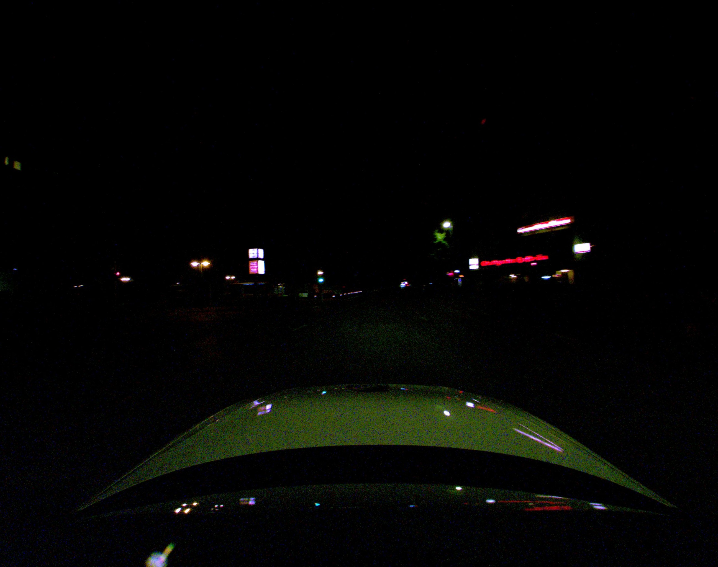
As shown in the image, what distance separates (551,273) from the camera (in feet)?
92.5

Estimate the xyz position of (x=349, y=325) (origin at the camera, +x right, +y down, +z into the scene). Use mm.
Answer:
(-569, 1696, 10687)

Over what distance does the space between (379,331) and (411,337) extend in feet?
4.58

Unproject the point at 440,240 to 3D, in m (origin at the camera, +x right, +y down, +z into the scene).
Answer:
(8.83, -4.75, 30.96)

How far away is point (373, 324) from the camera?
10968 mm

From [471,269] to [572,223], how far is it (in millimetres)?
15742

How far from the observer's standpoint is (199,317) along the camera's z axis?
16.0 meters

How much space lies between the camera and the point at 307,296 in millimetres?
42109

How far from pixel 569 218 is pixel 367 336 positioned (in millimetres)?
25939

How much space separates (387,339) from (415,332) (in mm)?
1638

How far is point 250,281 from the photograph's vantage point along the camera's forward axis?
153 ft

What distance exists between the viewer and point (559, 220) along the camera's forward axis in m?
25.3

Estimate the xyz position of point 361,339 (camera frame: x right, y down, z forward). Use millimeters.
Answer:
(-75, 1646, 7849)

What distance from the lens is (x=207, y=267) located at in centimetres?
2364

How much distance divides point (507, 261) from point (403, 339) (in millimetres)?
26881

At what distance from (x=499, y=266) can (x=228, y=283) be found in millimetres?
41291

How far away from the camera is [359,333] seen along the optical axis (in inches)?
347

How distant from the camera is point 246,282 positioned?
4652 cm
